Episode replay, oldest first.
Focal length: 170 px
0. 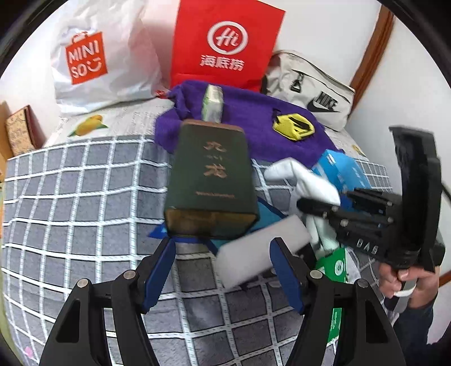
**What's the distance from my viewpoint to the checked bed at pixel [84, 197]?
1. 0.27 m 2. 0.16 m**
2

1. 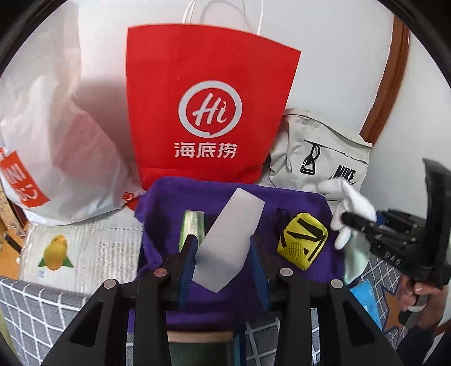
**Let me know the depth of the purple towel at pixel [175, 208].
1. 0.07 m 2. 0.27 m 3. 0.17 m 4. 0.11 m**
2

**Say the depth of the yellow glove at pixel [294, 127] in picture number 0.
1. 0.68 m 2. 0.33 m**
2

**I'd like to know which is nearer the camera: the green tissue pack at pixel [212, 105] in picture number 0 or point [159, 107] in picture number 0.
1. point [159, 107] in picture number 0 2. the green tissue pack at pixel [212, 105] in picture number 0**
2

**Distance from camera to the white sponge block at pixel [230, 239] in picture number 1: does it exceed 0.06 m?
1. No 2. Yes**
2

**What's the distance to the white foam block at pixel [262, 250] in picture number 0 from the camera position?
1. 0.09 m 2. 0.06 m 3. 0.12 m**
3

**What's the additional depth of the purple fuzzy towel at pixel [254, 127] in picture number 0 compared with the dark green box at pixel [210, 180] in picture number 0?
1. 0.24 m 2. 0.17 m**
2

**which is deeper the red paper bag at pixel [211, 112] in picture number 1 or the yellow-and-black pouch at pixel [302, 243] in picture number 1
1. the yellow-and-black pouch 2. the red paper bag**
1

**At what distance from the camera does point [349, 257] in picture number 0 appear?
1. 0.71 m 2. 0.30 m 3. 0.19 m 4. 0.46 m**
3

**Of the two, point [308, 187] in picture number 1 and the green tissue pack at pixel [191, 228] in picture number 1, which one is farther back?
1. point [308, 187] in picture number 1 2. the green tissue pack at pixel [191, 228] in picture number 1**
1

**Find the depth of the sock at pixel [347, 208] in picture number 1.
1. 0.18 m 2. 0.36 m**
1

